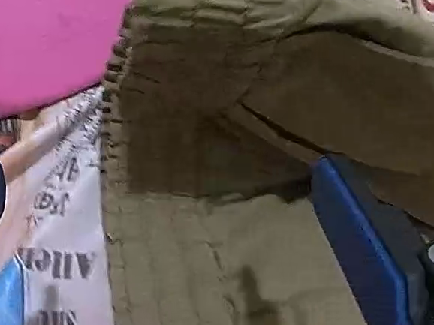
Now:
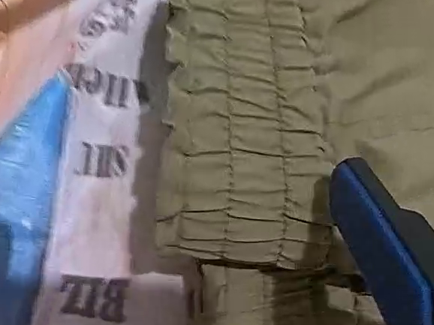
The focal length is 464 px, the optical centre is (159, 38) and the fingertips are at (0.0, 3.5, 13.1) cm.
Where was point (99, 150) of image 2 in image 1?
[53, 315]
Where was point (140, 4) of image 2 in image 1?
[80, 177]
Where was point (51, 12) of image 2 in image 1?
[10, 185]
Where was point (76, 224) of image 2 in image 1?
out of view
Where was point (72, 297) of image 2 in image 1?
out of view
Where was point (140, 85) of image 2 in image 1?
[81, 257]
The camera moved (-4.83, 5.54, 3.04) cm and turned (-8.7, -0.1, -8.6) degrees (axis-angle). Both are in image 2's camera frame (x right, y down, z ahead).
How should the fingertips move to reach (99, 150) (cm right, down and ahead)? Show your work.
In image 1: (53, 315)
Lens distortion: too large to triangulate
Depth by eye ≈ 19.8 cm
Right of the camera = (x - centre x) * depth / focal length = (99 - 159) * 19.8 / 464 = -2.6 cm
Down from the camera = (y - centre y) * depth / focal length = (150 - 38) * 19.8 / 464 = 4.8 cm
From the fingertips = (right, down, depth) - fingertips = (-2.6, 4.8, 19.8) - (0.0, 3.5, 13.1) = (-2.6, 1.3, 6.7) cm
Between the fingers? no
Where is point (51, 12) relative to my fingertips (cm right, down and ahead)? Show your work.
In image 1: (10, 185)
Lens distortion: too large to triangulate
Depth by eye ≈ 28.4 cm
Right of the camera = (x - centre x) * depth / focal length = (51 - 159) * 28.4 / 464 = -6.6 cm
Down from the camera = (y - centre y) * depth / focal length = (12 - 38) * 28.4 / 464 = -1.6 cm
From the fingertips = (right, down, depth) - fingertips = (-6.6, -1.6, 28.4) - (0.0, 3.5, 13.1) = (-6.6, -5.1, 15.3) cm
Between the fingers? no
